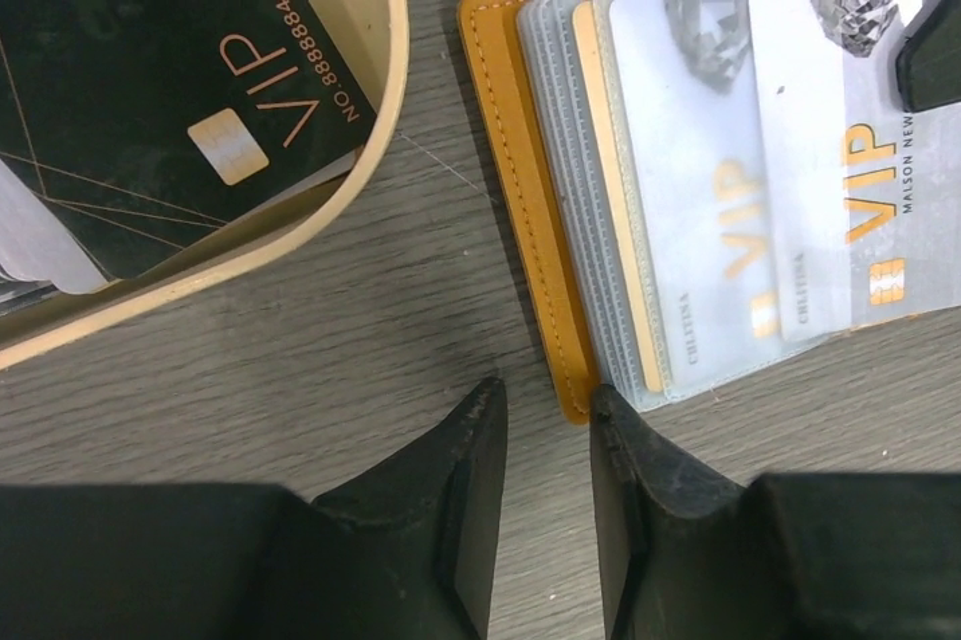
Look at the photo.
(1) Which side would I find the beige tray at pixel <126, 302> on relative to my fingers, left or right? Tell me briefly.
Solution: The beige tray? left.
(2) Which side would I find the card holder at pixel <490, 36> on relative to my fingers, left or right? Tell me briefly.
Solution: The card holder at pixel <490, 36>? left.
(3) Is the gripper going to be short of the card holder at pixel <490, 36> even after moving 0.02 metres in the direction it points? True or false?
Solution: True.
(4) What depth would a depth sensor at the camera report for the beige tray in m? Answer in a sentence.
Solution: I'd estimate 0.086 metres.
